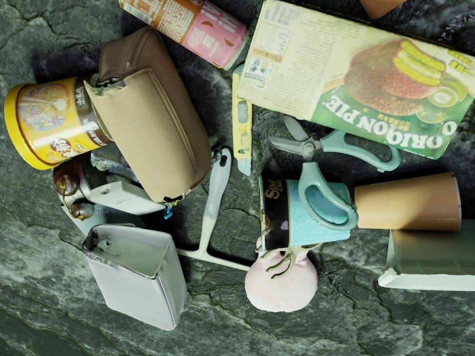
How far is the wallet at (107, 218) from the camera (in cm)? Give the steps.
Edges: (60, 206), (144, 226)
Actual span ≈ 14.7 cm
Span in pixels = √((144 - 60)² + (226 - 206)²) = 86 px
Focal length ≈ 450 px
Depth = focal length × actual span / span in pixels = 450 × 14.7 / 86 = 76.9 cm
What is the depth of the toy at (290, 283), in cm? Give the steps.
Edges: (244, 280), (318, 280)
Actual span ≈ 12.0 cm
Span in pixels = 318 - 244 = 74 px
Depth = focal length × actual span / span in pixels = 450 × 12.0 / 74 = 73.0 cm
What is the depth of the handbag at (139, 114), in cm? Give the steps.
Edges: (110, 41), (184, 196)
Actual span ≈ 21.2 cm
Span in pixels = √((184 - 110)² + (196 - 41)²) = 172 px
Depth = focal length × actual span / span in pixels = 450 × 21.2 / 172 = 55.5 cm
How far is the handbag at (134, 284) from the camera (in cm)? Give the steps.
Edges: (134, 226), (135, 318)
Actual span ≈ 15.7 cm
Span in pixels = √((135 - 134)² + (318 - 226)²) = 92 px
Depth = focal length × actual span / span in pixels = 450 × 15.7 / 92 = 76.8 cm
